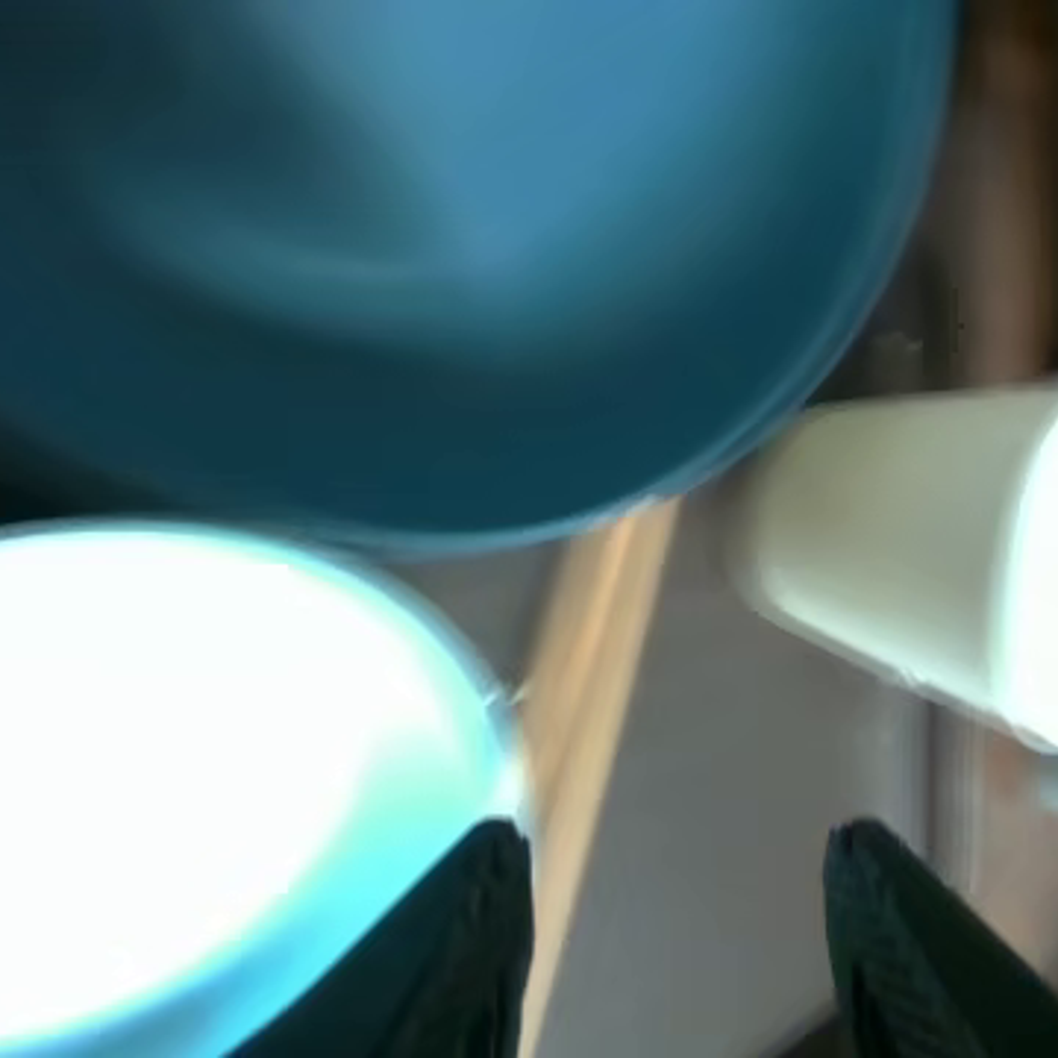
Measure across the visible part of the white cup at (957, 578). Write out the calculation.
Actual size ≈ 7.2 cm
Endpoints: (908, 683), (1050, 386)
Apparent size = √((1050 - 908)² + (683 - 386)²) = 329 px
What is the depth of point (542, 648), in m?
0.21
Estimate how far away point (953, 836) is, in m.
0.32
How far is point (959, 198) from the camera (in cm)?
27.7
